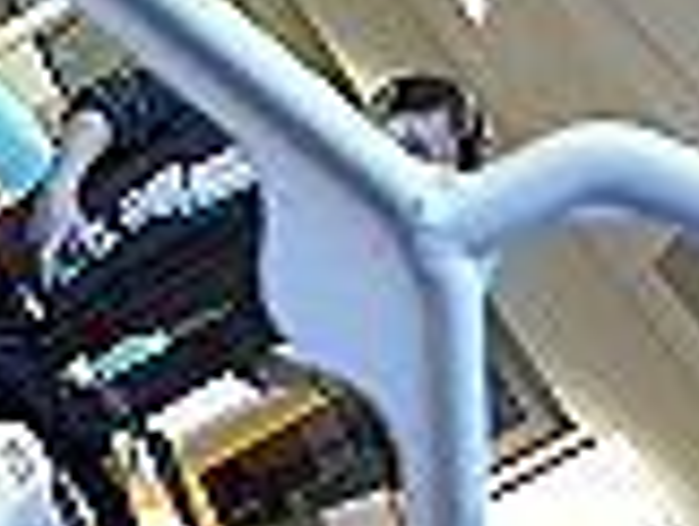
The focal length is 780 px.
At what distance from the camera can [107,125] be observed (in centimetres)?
113.1

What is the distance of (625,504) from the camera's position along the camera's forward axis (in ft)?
6.937

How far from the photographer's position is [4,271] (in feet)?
4.037

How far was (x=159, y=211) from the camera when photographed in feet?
3.584

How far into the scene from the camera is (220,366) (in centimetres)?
128.9

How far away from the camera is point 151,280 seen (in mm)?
1118

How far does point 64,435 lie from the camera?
122.4 centimetres

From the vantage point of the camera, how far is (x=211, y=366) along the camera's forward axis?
129.3 cm
